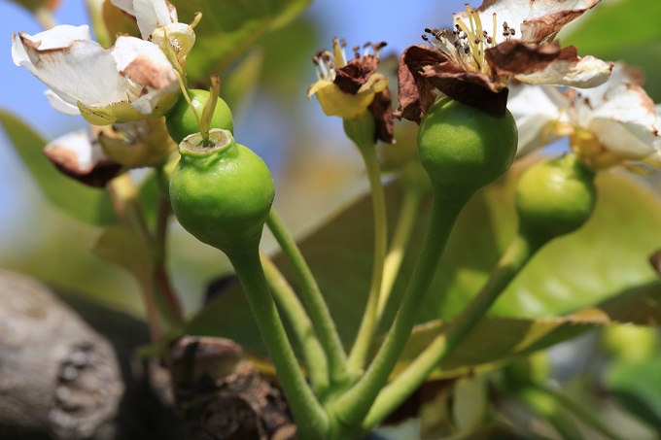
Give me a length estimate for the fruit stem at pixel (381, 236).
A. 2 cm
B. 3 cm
B. 3 cm
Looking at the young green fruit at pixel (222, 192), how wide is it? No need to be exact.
1 cm.
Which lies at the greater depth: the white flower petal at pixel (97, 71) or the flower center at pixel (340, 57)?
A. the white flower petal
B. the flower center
B. the flower center
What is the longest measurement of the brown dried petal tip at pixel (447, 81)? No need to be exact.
1 cm.
